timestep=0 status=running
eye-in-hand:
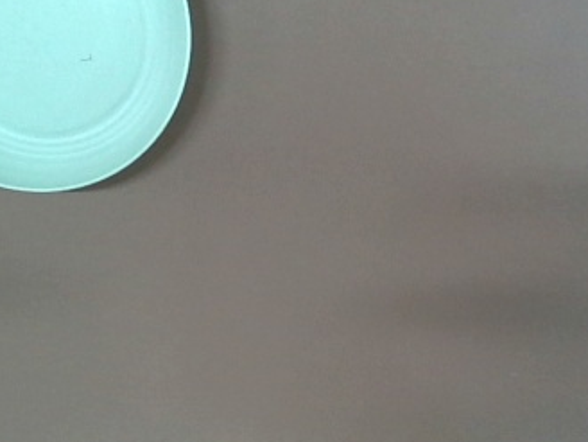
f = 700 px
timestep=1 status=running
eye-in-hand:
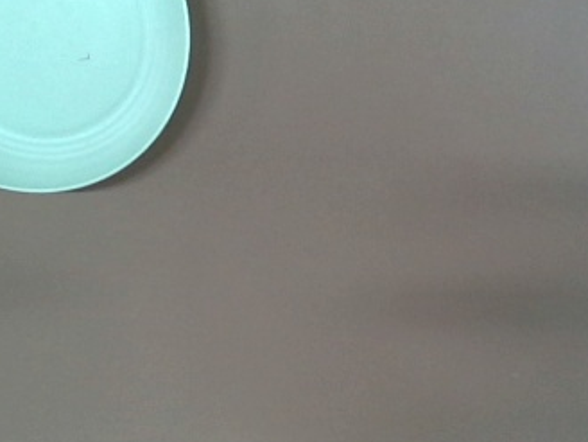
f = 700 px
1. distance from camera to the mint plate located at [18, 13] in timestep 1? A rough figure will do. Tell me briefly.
Roughly 493 mm from the viewpoint.
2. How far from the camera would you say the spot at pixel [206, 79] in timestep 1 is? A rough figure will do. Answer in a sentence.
I'd say 503 mm.
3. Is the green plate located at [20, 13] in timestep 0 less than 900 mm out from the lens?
Yes.
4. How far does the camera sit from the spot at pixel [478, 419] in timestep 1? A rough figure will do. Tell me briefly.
Maybe 575 mm.
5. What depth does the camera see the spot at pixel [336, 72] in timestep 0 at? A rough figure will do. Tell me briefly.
504 mm or so.
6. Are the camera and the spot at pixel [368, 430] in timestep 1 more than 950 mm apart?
No.
